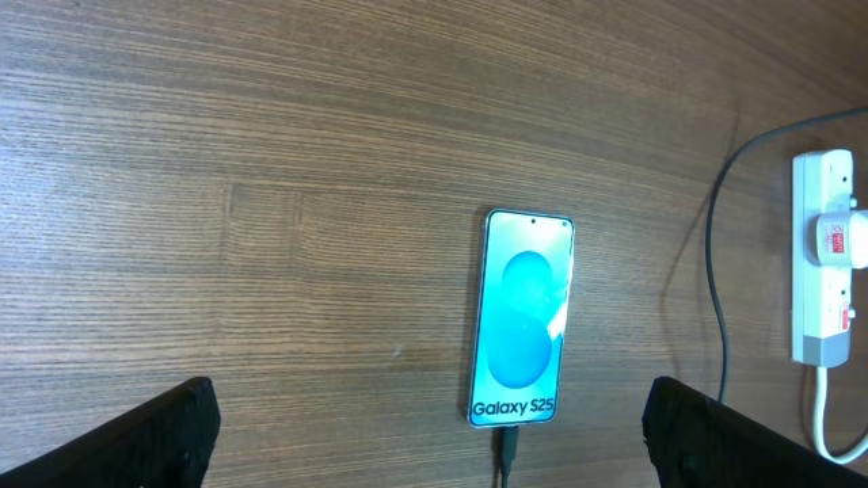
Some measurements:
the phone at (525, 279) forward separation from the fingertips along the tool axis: 18.9 cm
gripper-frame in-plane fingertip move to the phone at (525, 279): right by 6.2 cm, down by 8.1 cm
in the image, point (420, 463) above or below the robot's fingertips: below
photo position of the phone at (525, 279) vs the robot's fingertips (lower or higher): higher
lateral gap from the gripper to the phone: right by 6.2 cm
